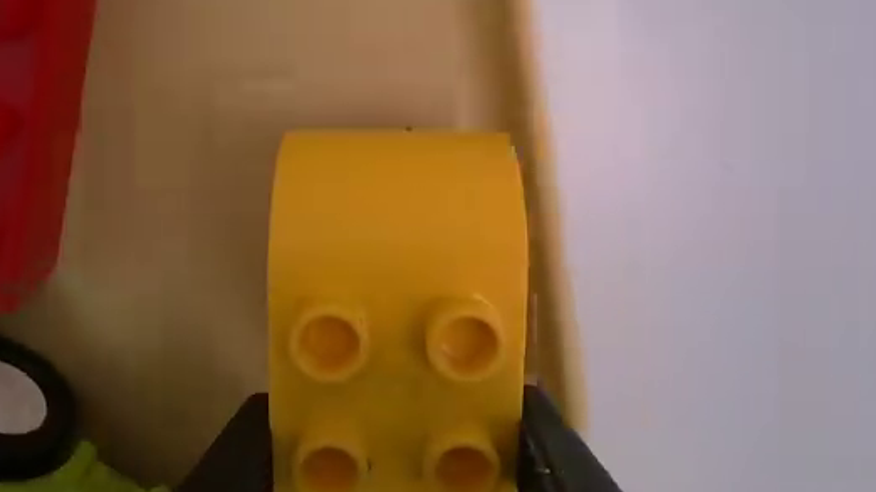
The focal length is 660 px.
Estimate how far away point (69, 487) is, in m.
0.10
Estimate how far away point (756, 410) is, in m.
0.14
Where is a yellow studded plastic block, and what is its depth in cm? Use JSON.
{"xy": [400, 244], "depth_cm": 8.3}
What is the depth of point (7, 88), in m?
0.09
